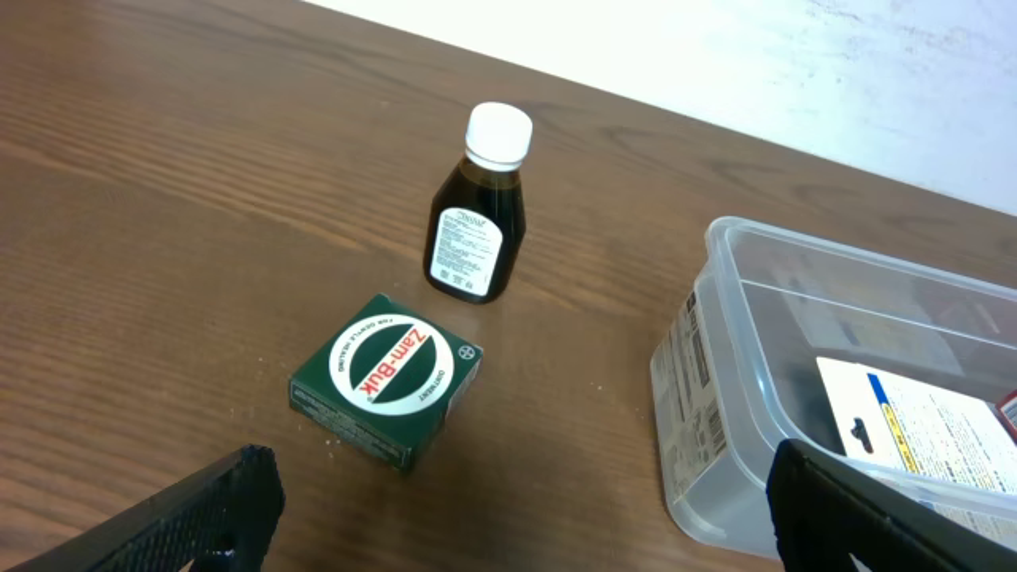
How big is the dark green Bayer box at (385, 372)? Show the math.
Real size ~ 6.6 cm
Endpoints: (342, 439), (421, 318)
Apparent size = sqrt((421 - 342)**2 + (439 - 318)**2) = 145 px
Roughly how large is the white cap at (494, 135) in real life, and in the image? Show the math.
Real size ~ 2.9 cm
Endpoints: (468, 130), (529, 143)
Apparent size = sqrt((529 - 468)**2 + (143 - 130)**2) = 62 px
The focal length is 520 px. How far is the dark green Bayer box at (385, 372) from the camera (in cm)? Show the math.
Depth = focal length * real size / apparent size = 520 * 6.6 / 145 = 23.7 cm
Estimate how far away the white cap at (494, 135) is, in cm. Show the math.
Depth = focal length * real size / apparent size = 520 * 2.9 / 62 = 24.3 cm
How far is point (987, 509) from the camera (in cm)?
17.3
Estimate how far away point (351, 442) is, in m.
0.231
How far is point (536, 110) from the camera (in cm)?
50.4
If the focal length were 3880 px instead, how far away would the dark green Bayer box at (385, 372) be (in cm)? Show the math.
Depth = focal length * real size / apparent size = 3880 * 6.6 / 145 = 176.6 cm
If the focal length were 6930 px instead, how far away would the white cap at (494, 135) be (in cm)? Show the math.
Depth = focal length * real size / apparent size = 6930 * 2.9 / 62 = 324.1 cm
